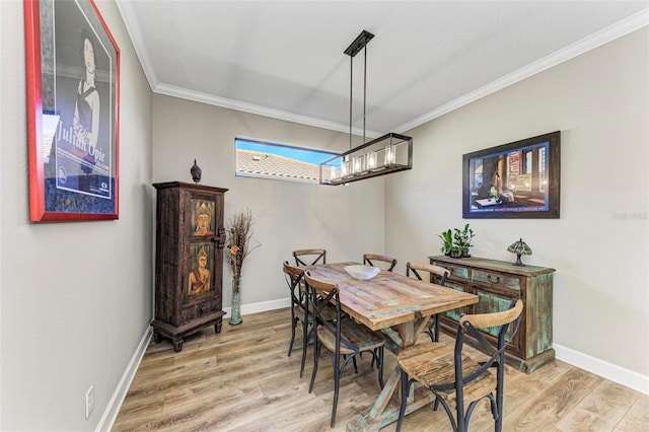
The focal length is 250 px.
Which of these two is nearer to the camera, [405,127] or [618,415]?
[618,415]

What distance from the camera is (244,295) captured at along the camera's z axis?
338cm

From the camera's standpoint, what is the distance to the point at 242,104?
336cm

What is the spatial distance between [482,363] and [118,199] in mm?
2575

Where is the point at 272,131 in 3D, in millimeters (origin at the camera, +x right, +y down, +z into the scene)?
(-769, -1247, 3615)

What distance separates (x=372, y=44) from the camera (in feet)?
7.38

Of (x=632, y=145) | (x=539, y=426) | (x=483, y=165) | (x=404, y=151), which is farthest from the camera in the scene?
(x=404, y=151)

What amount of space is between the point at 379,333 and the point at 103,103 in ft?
7.69

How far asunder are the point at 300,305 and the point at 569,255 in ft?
8.42

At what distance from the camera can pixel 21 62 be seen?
2.72 ft

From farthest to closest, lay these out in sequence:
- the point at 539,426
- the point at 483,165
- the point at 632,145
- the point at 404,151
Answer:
the point at 404,151 → the point at 483,165 → the point at 632,145 → the point at 539,426

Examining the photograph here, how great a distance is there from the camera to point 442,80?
9.33 feet

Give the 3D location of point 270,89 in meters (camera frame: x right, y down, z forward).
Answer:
(-0.67, -1.55, 3.02)

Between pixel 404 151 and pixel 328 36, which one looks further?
pixel 404 151

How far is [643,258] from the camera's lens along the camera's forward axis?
6.36ft

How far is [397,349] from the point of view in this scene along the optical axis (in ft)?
5.99

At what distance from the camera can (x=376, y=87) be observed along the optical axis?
9.86 feet

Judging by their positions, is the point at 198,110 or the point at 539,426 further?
the point at 198,110

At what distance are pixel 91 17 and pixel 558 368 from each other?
4.23 metres

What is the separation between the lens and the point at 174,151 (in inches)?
119

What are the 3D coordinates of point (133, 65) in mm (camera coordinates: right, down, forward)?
(-1664, -1311, 2137)

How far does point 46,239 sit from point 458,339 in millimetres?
1852

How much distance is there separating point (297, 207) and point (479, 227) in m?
2.47
